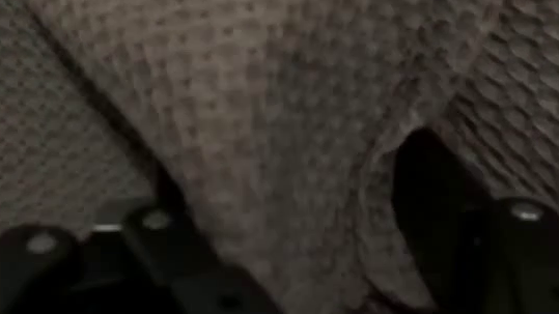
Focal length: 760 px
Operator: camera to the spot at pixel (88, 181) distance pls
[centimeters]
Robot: 18.5
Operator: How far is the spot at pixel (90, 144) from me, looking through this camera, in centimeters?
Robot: 18.1
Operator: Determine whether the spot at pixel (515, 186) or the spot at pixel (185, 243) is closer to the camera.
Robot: spot at pixel (185, 243)
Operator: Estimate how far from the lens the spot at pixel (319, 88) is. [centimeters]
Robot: 13.4
